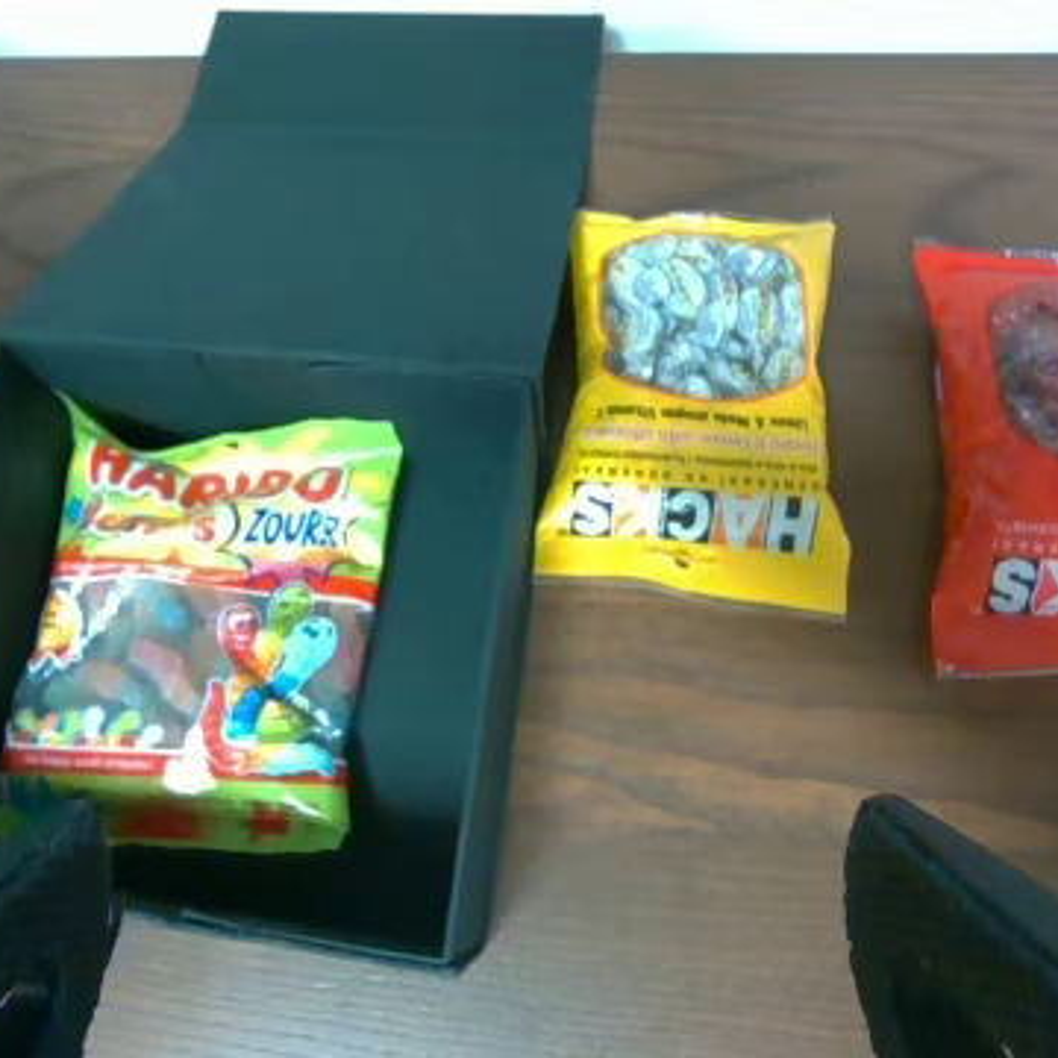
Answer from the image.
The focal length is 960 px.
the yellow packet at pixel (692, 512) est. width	92 mm
